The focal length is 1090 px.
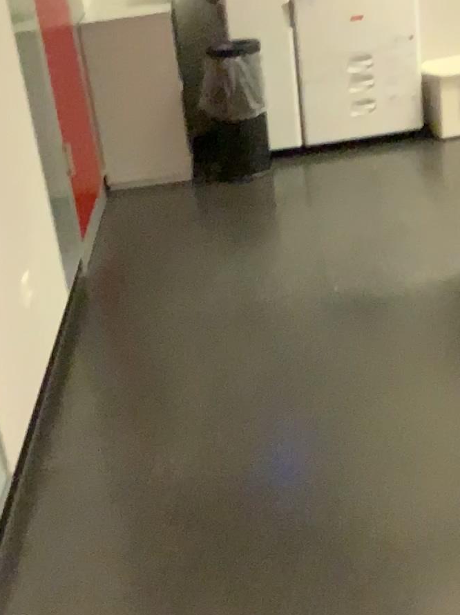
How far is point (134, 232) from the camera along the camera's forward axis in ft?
15.4

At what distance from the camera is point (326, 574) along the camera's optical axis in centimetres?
231

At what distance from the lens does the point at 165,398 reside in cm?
319

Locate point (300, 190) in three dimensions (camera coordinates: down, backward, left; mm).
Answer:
(-524, -5011, -316)

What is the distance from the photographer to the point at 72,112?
4.76m

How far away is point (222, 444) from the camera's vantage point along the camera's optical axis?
289 cm

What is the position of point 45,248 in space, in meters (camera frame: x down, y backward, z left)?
(-0.20, -3.66, 0.61)

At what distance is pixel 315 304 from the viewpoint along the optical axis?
3.72m

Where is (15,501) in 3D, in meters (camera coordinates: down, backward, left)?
(0.47, -2.65, 0.53)

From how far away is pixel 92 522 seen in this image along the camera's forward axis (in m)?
2.62

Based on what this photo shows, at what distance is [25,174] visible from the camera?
346 centimetres

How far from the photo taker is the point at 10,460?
2.69m
